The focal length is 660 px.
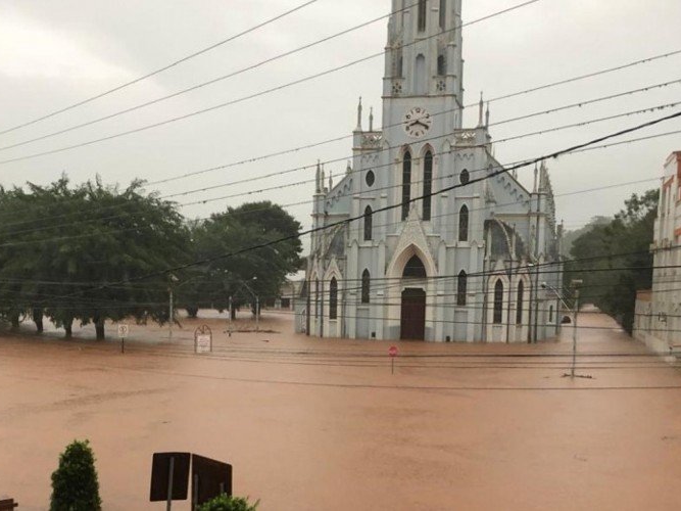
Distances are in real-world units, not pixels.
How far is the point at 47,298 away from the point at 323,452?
31.1 metres

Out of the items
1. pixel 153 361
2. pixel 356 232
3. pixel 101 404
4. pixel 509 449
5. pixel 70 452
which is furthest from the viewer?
pixel 356 232

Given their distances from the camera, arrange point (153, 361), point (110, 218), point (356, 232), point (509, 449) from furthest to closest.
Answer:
1. point (356, 232)
2. point (110, 218)
3. point (153, 361)
4. point (509, 449)

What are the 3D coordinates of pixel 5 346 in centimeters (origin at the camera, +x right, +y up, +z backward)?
(-2015, -550, -3949)

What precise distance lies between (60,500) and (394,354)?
2041 centimetres

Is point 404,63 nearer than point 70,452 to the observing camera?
No

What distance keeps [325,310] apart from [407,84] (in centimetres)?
1823

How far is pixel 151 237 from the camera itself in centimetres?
4342

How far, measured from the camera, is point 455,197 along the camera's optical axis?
4807 centimetres

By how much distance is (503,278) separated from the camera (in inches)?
1855

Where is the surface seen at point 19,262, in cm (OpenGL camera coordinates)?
(-2017, -42, -4130)

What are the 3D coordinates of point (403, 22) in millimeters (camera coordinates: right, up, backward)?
(4905, 18004, -51328)

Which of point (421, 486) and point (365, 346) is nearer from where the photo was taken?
point (421, 486)

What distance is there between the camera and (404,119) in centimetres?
4908

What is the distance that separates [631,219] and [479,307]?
3907 cm

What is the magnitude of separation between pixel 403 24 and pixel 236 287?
3451cm

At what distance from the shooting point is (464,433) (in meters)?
18.9

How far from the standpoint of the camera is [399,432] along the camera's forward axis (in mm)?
18855

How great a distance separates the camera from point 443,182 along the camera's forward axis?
1871 inches

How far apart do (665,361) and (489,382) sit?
12.7m

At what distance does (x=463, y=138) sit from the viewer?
160ft

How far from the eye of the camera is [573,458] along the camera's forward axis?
16.3 m

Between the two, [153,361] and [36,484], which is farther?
[153,361]
